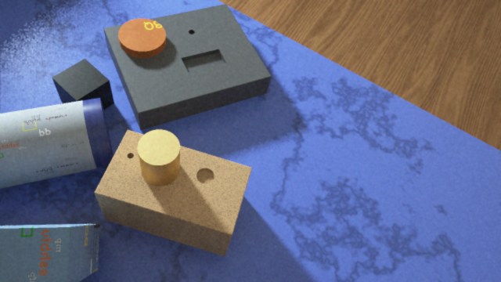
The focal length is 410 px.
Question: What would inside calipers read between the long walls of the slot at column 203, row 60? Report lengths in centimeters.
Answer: 2.1

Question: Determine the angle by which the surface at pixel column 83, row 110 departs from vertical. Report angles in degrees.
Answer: 81

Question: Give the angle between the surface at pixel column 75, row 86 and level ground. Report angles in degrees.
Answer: 0

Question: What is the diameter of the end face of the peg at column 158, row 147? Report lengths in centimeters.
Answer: 3.1

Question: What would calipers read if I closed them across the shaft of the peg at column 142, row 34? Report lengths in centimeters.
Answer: 4.9

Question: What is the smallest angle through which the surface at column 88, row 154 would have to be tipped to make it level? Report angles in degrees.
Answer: 66

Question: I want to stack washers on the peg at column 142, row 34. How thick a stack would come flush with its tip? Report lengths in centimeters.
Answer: 1.0

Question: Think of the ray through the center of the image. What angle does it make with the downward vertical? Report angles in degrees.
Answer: 33

